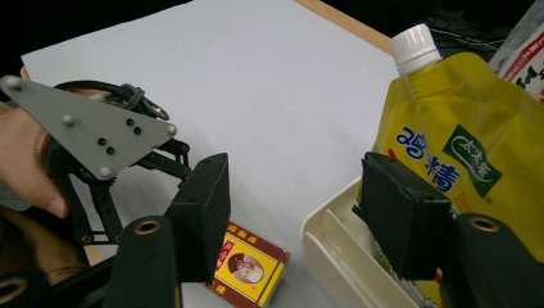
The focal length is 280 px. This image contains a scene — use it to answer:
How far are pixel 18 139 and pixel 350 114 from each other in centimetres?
35.5

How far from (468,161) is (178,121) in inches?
13.53

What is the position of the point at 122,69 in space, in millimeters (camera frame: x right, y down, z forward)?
(-247, -139, 460)

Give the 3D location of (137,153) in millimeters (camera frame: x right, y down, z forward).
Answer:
(-89, 0, 186)

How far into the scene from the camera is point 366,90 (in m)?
0.42

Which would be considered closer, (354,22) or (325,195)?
(325,195)

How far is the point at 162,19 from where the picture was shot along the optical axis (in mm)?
556

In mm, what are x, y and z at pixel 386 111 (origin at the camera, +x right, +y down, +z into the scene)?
(83, -31, 199)

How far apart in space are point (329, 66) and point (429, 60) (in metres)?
0.33

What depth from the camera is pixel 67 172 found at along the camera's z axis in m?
0.20

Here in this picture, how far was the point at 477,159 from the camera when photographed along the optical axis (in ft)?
0.44

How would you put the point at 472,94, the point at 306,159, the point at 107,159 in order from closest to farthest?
1. the point at 472,94
2. the point at 107,159
3. the point at 306,159

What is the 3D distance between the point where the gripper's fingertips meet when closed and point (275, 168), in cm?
23.0

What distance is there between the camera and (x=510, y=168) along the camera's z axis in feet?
0.37

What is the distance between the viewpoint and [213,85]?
43.6 cm

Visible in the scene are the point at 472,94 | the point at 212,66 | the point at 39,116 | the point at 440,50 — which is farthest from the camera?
the point at 440,50

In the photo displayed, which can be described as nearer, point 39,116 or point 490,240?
point 490,240

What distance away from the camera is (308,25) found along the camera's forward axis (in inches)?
21.24

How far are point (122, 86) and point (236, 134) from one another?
0.615 ft

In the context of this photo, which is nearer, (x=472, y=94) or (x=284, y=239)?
(x=472, y=94)

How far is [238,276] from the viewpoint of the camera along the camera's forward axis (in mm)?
238

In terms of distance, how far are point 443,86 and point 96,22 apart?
3.283ft

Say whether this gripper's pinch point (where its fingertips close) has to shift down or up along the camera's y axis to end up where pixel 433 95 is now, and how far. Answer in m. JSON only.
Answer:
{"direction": "up", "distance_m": 0.037}

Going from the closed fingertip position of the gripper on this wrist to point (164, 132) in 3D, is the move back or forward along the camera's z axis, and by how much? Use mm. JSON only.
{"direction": "forward", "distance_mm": 85}

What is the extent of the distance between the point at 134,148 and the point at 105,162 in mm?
19

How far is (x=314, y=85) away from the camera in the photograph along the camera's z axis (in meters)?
0.43

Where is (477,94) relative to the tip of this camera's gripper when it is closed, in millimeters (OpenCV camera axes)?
(81, -32, 8)
